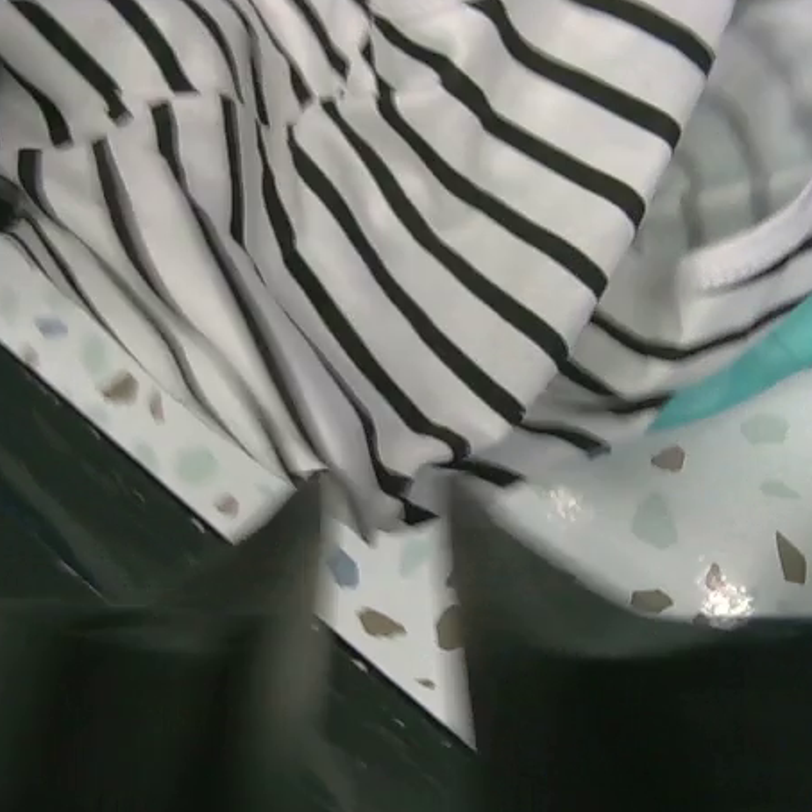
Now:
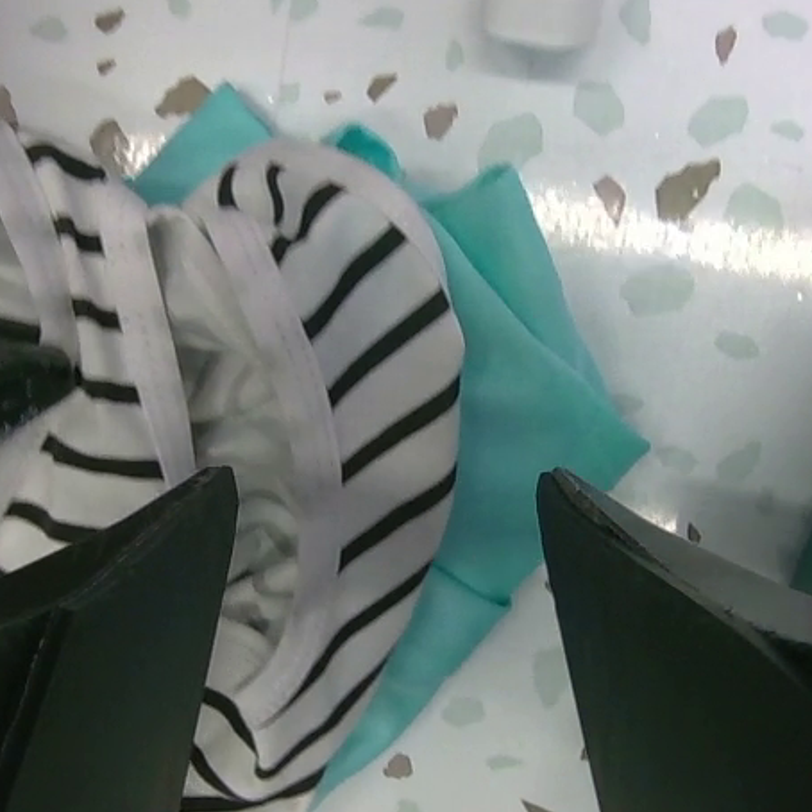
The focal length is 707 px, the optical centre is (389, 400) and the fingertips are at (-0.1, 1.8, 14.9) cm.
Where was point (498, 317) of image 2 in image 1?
out of view
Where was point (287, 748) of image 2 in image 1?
[709, 335]
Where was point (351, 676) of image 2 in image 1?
[787, 292]
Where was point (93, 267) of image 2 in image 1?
out of view
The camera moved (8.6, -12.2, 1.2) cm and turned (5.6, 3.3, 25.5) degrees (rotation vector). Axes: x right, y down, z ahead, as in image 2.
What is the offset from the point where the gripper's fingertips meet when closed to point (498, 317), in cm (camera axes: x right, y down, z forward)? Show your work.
Match in image 1: out of view, so can't triangulate
Depth ≈ 16.2 cm
Right of the camera = (x - centre x) * depth / focal length = (498 - 389) * 16.2 / 707 = 2.5 cm
Down from the camera = (y - centre y) * depth / focal length = (317 - 400) * 16.2 / 707 = -1.9 cm
From the fingertips = (right, down, depth) - fingertips = (2.5, -1.9, 16.2) - (-0.1, 1.8, 14.9) = (2.6, -3.7, 1.3) cm
Between the fingers? no
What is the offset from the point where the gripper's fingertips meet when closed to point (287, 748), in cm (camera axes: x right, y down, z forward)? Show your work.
Match in image 1: (709, 335)
Lens distortion: small
With the camera's turn undone = (709, 335) rotated by (-5.6, -3.3, -25.5) degrees = (617, 285)
Disparity in y = 285 - 748 = -463 px
Pixels from centre = 285 - 400 = -115 px
Depth = (focal length * move down - pixels from centre * move ahead) / disparity = (707 * (-12.2) - (-115) * 1.2) / (-463) = (-8625.4 - (-138)) / (-463) = -8487.4 / (-463) = 18.3 cm
Right of the camera = (x - centre x) * depth / focal length = (287 - 389) * 18.3 / 707 = -2.6 cm
Down from the camera = (y - centre y) * depth / focal length = (748 - 400) * 18.3 / 707 = 9.0 cm
From the fingertips = (right, down, depth) - fingertips = (-2.6, 9.0, 18.3) - (-0.1, 1.8, 14.9) = (-2.5, 7.2, 3.4) cm
Between the fingers? no
